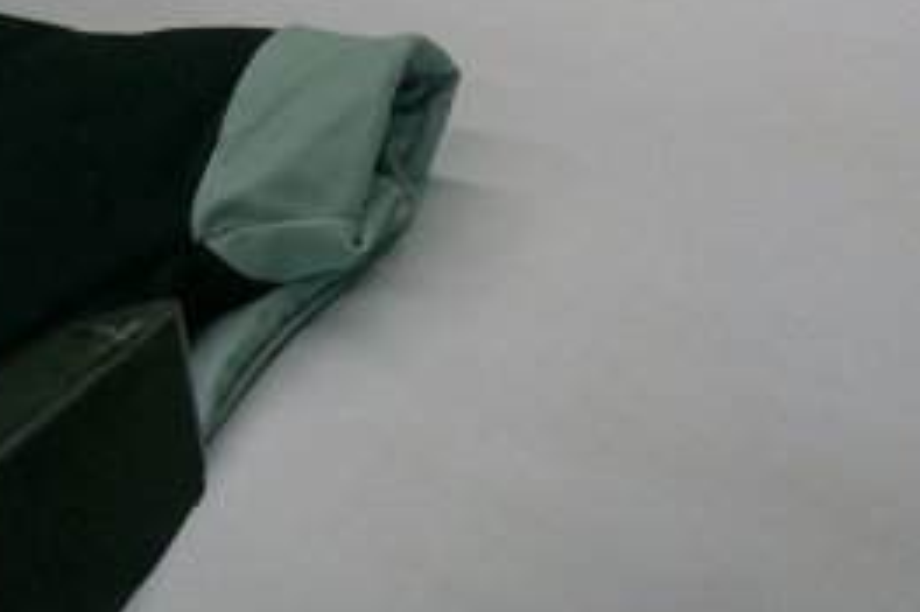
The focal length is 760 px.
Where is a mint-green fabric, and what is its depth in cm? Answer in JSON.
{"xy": [344, 99], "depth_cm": 20.5}
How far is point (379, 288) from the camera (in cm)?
22.6
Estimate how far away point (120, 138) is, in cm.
21.6
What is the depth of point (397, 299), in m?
0.22
